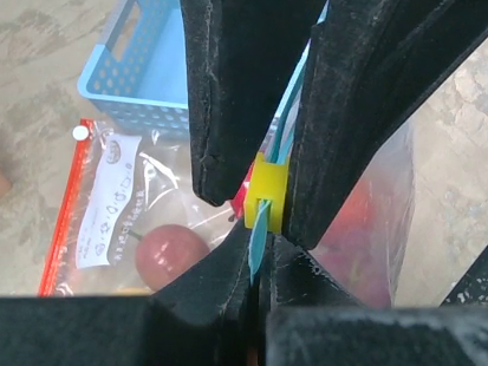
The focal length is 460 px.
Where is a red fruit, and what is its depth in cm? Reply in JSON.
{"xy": [170, 249], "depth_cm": 37.7}
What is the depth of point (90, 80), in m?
0.441
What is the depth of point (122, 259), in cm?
38.8
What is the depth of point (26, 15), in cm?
61.8
